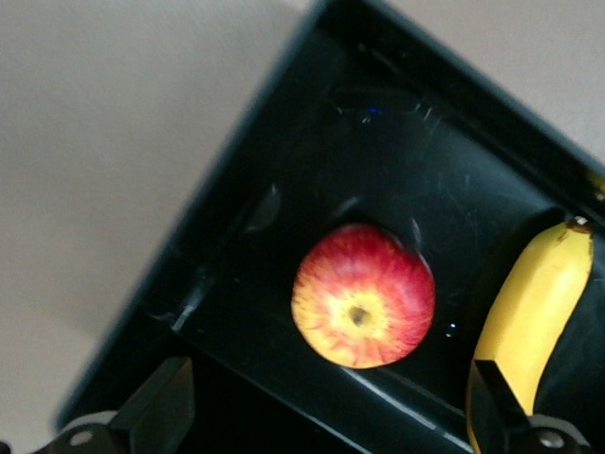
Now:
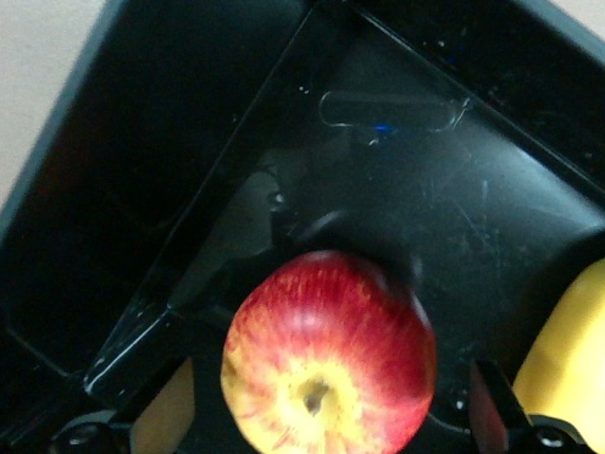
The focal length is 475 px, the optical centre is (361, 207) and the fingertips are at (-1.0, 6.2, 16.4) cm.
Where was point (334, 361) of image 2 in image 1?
[372, 291]
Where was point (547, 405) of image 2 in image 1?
[507, 329]
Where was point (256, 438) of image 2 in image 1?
[318, 343]
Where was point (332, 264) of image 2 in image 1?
[368, 231]
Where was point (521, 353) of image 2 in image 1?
[492, 295]
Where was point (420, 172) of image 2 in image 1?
[422, 169]
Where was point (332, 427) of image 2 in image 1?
[369, 335]
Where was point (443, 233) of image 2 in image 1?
[438, 212]
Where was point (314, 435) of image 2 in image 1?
[357, 339]
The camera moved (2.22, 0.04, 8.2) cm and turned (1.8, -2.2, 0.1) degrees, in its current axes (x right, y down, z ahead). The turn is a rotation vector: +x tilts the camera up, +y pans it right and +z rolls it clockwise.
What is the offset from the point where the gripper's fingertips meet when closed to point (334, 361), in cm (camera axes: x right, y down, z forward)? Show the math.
Same point in image 1: (372, 291)
Lens distortion: small
Corrected for the turn = (372, 291) rotated by (-1.8, 2.2, -0.1) degrees = (391, 307)
Disparity in x = 391 - 334 = 57 px
Pixels from centre = 391 - 361 = 30 px
Depth = (focal length · move right - pixels from centre · move ahead) / disparity = (475 · 2.22 - 30 · 8.2) / 57 = (1054.5 - 246) / 57 = 808.5 / 57 = 14.2 cm
Right of the camera = (x - centre x) · depth / focal length = (334 - 361) · 14.2 / 475 = -0.8 cm
Down from the camera = (y - centre y) · depth / focal length = (361 - 207) · 14.2 / 475 = 4.6 cm
Offset = (right, down, depth) - fingertips = (-0.8, 4.6, 14.2) - (-1.0, 6.2, 16.4) = (0.2, -1.6, -2.2) cm
If I closed now, would that point be between the fingertips? no
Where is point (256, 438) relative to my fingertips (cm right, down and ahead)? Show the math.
Same point in image 1: (318, 343)
Lens distortion: small
Corrected for the turn = (318, 343) rotated by (-1.8, 2.2, -0.1) degrees = (336, 359)
Disparity in x = 336 - 256 = 80 px
Pixels from centre = 336 - 361 = -25 px
Depth = (focal length · move right - pixels from centre · move ahead) / disparity = (475 · 2.22 - (-25) · 8.2) / 80 = (1054.5 - (-205)) / 80 = 1259.5 / 80 = 15.7 cm
Right of the camera = (x - centre x) · depth / focal length = (256 - 361) · 15.7 / 475 = -3.5 cm
Down from the camera = (y - centre y) · depth / focal length = (438 - 207) · 15.7 / 475 = 7.6 cm
Offset = (right, down, depth) - fingertips = (-3.5, 7.6, 15.7) - (-1.0, 6.2, 16.4) = (-2.5, 1.4, -0.7) cm
If I closed now, would that point be between the fingertips? maybe
